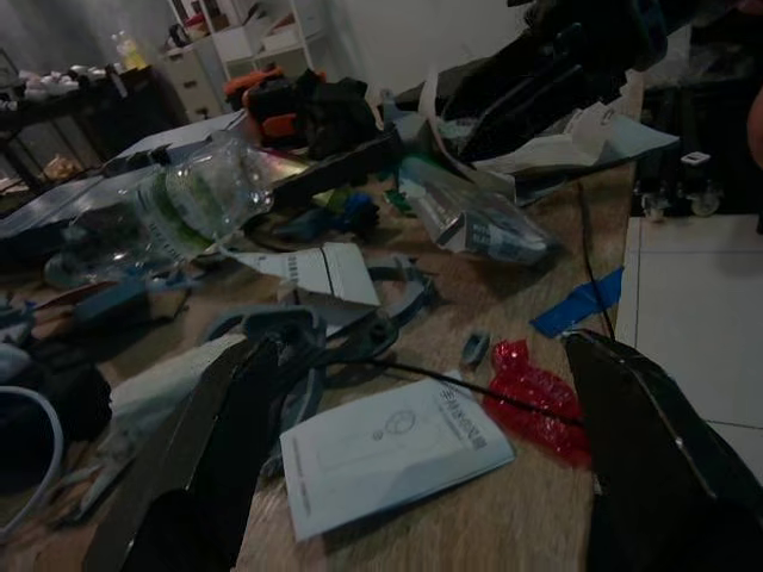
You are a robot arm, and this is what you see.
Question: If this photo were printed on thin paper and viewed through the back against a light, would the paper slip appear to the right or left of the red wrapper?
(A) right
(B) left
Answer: A

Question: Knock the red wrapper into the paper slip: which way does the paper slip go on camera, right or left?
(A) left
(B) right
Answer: A

